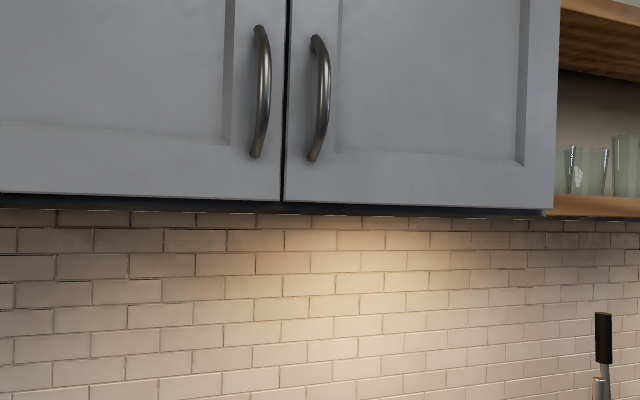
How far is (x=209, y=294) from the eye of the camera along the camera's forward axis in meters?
0.799

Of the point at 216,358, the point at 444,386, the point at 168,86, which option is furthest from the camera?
the point at 444,386

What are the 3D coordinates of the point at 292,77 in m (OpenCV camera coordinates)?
(-0.030, -0.134, 0.509)

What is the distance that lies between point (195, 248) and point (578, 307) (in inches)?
35.46

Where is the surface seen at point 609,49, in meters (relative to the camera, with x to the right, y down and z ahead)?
(0.583, -0.303, 0.939)

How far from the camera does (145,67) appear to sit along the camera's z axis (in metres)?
0.463

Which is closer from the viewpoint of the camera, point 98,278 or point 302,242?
point 98,278

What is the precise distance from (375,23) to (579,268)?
0.864 m

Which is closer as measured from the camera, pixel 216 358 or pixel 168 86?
pixel 168 86

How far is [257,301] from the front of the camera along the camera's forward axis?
0.829 metres

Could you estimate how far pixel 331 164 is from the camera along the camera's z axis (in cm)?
52.7

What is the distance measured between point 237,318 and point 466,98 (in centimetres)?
52.2

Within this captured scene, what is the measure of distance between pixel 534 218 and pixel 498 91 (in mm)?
272

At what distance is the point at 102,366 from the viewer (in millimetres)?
741

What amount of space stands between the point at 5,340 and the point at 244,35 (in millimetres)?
582

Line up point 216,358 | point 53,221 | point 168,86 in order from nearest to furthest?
point 168,86, point 53,221, point 216,358

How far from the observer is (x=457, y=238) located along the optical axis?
3.215 feet

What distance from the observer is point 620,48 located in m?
0.930

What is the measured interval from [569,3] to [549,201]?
13.92 inches

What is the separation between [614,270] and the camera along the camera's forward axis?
1148 mm

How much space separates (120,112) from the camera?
45.6 centimetres

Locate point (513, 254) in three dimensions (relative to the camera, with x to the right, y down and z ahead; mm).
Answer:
(430, 121, 1034)

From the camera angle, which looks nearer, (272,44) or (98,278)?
(272,44)
